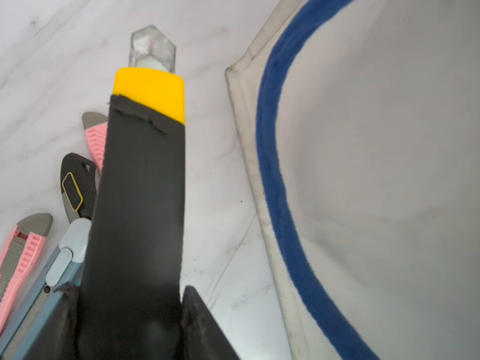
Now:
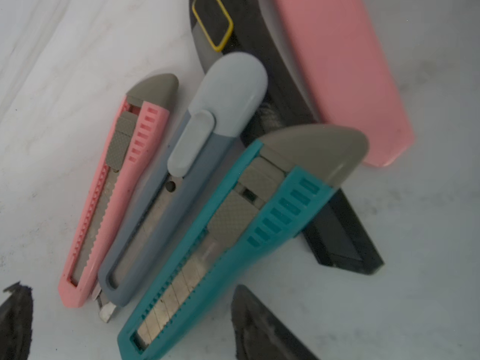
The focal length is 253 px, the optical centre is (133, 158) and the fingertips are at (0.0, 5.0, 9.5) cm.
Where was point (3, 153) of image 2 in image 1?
out of view
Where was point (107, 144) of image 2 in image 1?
[1, 260]
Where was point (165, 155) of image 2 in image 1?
[44, 270]
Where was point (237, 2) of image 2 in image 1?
[85, 187]
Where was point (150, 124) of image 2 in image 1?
[34, 247]
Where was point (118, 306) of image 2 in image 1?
out of view
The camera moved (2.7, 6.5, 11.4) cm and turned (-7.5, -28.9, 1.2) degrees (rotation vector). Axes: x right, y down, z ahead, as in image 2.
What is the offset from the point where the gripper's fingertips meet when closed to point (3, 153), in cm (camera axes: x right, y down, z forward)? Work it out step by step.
Match in image 1: out of view, so can't triangulate
Estimated depth: about 25.3 cm
Right of the camera = (x - centre x) * depth / focal length = (3 - 133) * 25.3 / 253 = -13.0 cm
Down from the camera = (y - centre y) * depth / focal length = (153 - 158) * 25.3 / 253 = -0.5 cm
Offset = (right, down, depth) - fingertips = (-13.0, -0.5, 25.3) - (0.0, 5.0, 9.5) = (-13.0, -5.5, 15.8) cm
Between the fingers? no
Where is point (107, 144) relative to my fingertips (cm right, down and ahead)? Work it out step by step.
Match in image 1: (1, 260)
Lens distortion: small, but non-square pixels can throw off triangulation
Estimated depth: about 16.5 cm
Right of the camera = (x - centre x) * depth / focal length = (107 - 133) * 16.5 / 253 = -1.7 cm
Down from the camera = (y - centre y) * depth / focal length = (144 - 158) * 16.5 / 253 = -0.9 cm
Offset = (right, down, depth) - fingertips = (-1.7, -0.9, 16.5) - (0.0, 5.0, 9.5) = (-1.7, -5.9, 7.0) cm
Between the fingers? no
